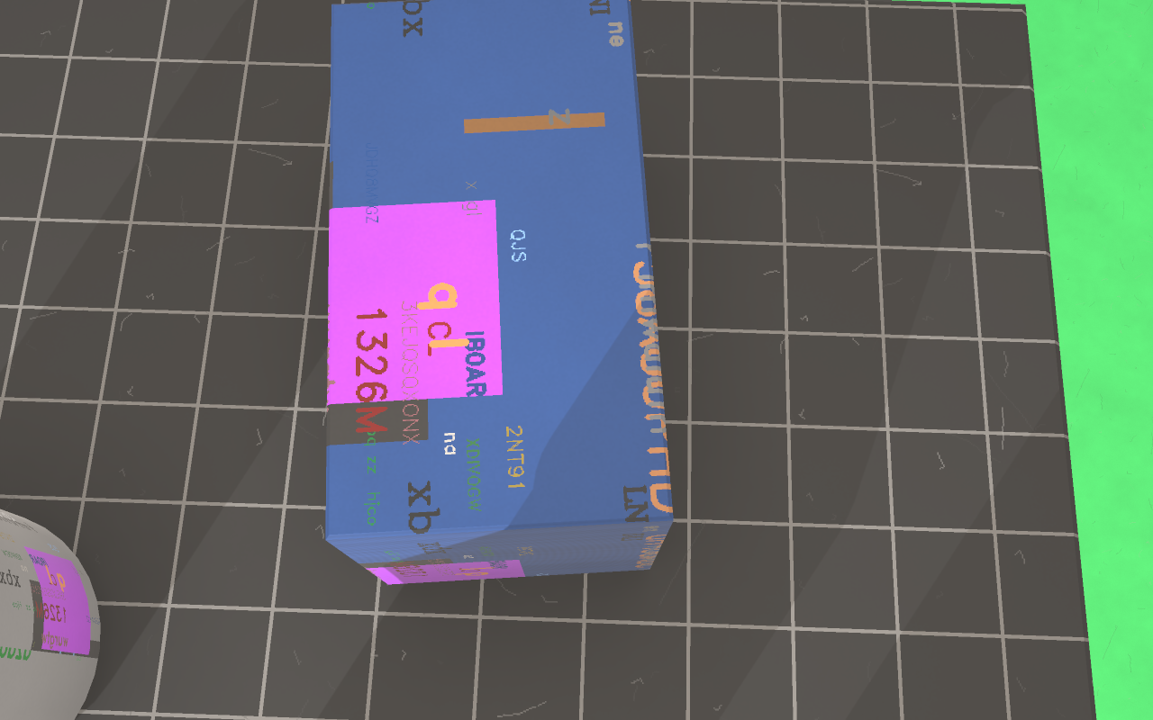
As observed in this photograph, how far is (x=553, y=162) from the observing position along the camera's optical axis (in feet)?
0.743

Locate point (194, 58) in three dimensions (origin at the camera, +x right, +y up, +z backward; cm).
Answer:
(-10.8, 8.5, -31.7)

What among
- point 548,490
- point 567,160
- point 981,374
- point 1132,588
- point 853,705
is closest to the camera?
point 548,490

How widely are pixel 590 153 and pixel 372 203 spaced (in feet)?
0.147

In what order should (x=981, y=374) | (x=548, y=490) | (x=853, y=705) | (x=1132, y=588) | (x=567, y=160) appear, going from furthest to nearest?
1. (x=1132, y=588)
2. (x=981, y=374)
3. (x=853, y=705)
4. (x=567, y=160)
5. (x=548, y=490)

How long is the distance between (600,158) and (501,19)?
3.9cm

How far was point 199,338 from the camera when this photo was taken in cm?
29.2

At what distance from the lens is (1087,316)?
1074mm

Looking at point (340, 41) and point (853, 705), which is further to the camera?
point (853, 705)

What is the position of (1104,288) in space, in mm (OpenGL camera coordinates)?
(508, 69, -1083)

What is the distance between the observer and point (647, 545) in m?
0.234

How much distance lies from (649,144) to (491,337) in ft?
0.376

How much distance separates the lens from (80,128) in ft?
1.020

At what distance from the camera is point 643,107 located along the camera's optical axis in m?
0.313

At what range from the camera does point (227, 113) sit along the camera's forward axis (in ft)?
1.024

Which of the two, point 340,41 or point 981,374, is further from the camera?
point 981,374

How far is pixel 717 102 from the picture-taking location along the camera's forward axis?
0.313 m

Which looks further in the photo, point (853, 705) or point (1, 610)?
point (853, 705)

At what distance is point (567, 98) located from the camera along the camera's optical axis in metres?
0.231

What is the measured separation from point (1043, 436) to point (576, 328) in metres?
0.139

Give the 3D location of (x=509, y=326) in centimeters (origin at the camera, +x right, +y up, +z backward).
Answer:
(-1.3, 0.6, -21.6)

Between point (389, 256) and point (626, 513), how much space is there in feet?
0.224
